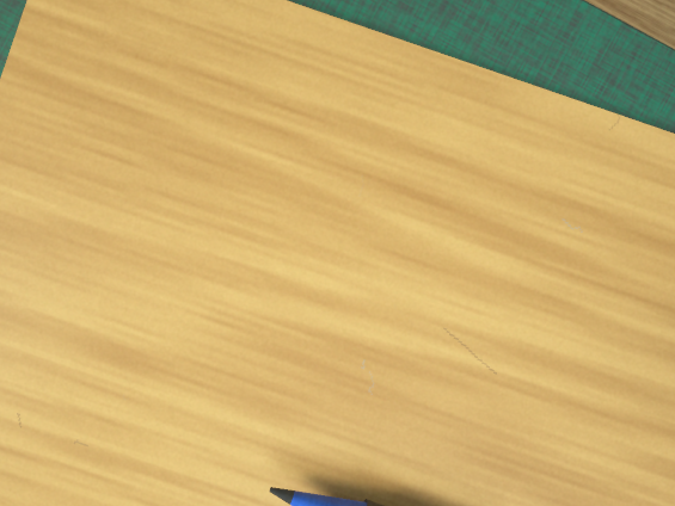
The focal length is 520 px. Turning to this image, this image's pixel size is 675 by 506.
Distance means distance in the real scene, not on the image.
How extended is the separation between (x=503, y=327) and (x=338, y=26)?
0.479ft

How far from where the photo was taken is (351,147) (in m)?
0.223

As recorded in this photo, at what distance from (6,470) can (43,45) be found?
0.597 ft

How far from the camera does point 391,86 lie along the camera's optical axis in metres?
0.223

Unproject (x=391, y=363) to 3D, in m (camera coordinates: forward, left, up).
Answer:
(0.223, -0.023, -0.047)

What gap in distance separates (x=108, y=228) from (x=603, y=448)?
23.1cm

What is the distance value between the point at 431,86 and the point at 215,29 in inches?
3.75

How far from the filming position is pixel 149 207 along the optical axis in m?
0.224

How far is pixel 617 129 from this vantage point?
0.222 m

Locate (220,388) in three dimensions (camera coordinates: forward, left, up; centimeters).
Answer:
(22.3, 5.0, -5.8)

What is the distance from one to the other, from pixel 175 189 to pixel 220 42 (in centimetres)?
6.5

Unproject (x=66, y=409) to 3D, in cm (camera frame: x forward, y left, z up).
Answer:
(22.4, 11.6, -6.7)

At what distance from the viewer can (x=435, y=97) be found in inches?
8.77

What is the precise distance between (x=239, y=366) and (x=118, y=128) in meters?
0.114

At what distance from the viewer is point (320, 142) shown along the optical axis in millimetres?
223

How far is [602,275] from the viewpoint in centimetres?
22.2

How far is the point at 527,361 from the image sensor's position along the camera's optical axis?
0.730 feet

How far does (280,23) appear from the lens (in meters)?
0.223
